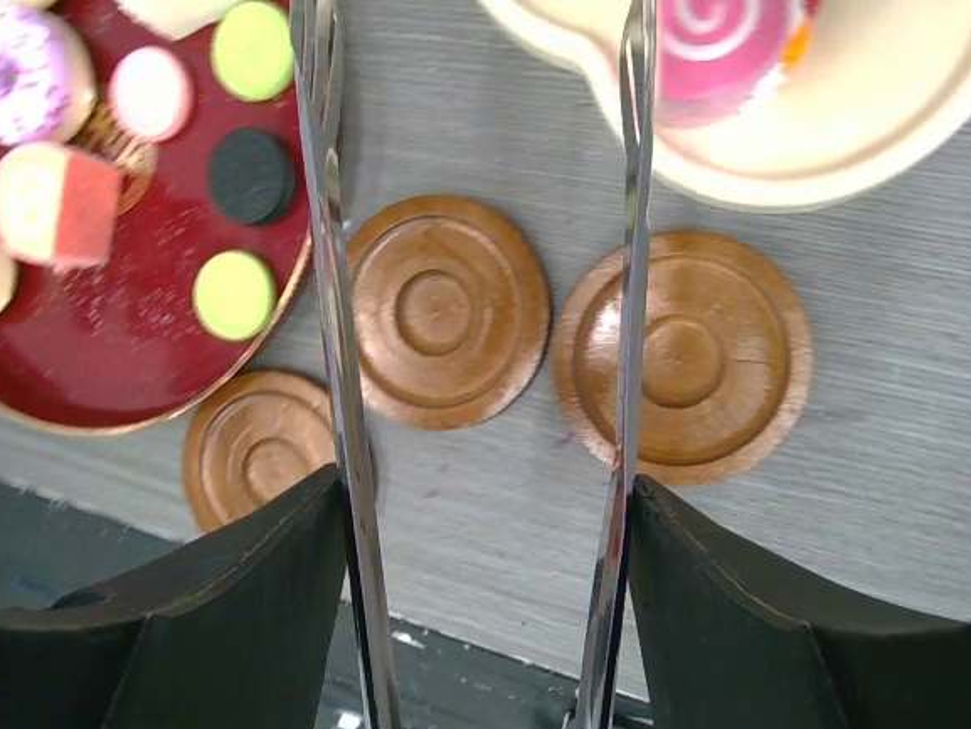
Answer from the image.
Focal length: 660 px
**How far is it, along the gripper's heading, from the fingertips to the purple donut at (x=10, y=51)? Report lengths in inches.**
10.0 in

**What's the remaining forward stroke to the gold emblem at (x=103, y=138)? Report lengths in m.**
0.250 m

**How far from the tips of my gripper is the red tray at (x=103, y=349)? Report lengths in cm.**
30.9 cm

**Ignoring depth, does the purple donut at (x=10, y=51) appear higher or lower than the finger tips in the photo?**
Higher

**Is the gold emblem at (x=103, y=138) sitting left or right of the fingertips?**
Left

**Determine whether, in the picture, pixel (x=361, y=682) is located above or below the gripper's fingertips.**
Below

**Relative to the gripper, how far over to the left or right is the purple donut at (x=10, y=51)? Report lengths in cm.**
Left: 23.7 cm

